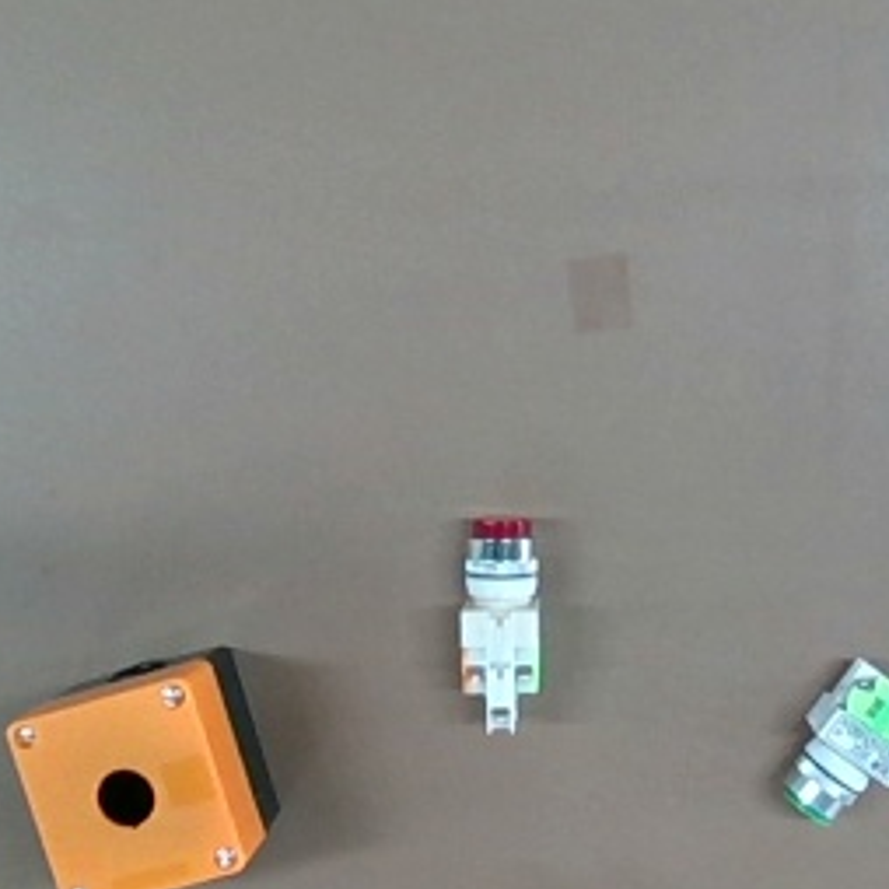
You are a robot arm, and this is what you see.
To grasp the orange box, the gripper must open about 0.087 m.
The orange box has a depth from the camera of 0.500 m.
